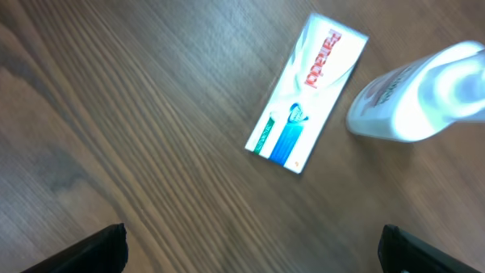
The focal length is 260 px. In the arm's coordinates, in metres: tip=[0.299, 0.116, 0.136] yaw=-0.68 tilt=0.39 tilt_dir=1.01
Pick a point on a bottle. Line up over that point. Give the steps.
Bottle: pixel (449, 89)
Where the gripper would land: (261, 170)
Gap right in the image ≈ 0.091 m
Gap up in the image ≈ 0.059 m
Image right, in the arm's axes = (cos(yaw), sin(yaw)) = (cos(-0.68), sin(-0.68)) = (0.778, -0.629)
Image up, in the arm's axes = (-sin(yaw), cos(yaw)) = (0.629, 0.778)
Move = gap right · image right + gap up · image up = 0.091 · (0.778, -0.629) + 0.059 · (0.629, 0.778) = (0.108, -0.011) m
Goal = tip + move = (0.299, 0.116) + (0.108, -0.011) = (0.407, 0.105) m
Length of the move = √(0.108² + (-0.011)²) = 0.109 m
Lined up before moving (within 0.02 m)? 0.109 ≥ 0.02, so no
